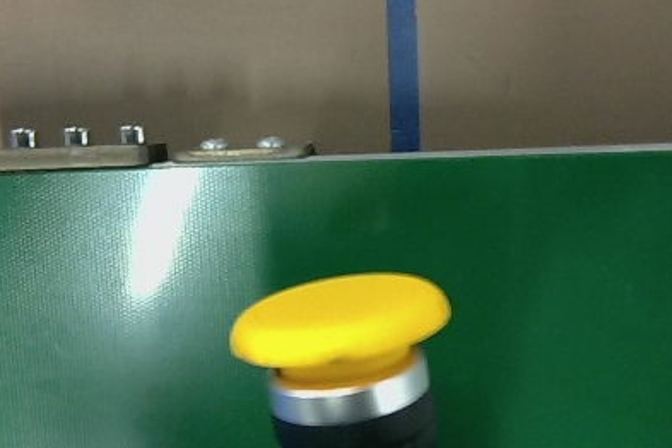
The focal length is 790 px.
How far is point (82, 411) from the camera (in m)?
0.212
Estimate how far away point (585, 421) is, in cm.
21.1
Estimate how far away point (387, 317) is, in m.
0.145
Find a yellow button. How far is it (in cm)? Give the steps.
Position in the image: (341, 332)
Edges: (231, 346), (448, 317)
Span in the image = sqrt((448 - 231)**2 + (346 - 317)**2) = 219 px
Actual span ~ 4.2 cm
Depth = focal length * actual span / span in the image = 790 * 4.2 / 219 = 15.2 cm
